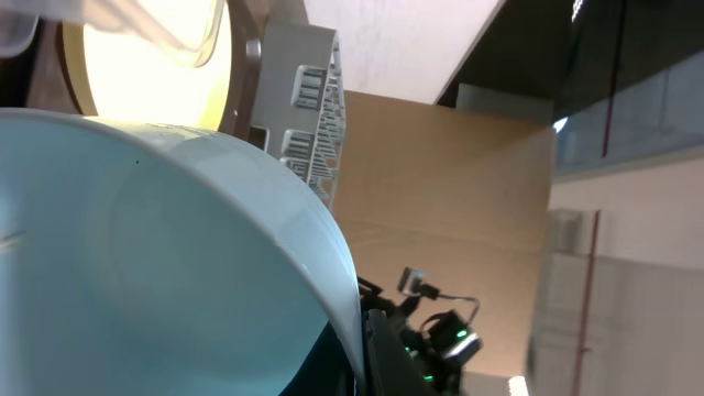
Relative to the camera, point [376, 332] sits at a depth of 7 centimeters.
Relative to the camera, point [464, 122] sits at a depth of 114 centimeters.
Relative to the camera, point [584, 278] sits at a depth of 265 centimeters.
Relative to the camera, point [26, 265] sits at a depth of 11 centimeters.
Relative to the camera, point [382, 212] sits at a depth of 113 centimeters.
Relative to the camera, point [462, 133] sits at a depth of 114 centimeters.
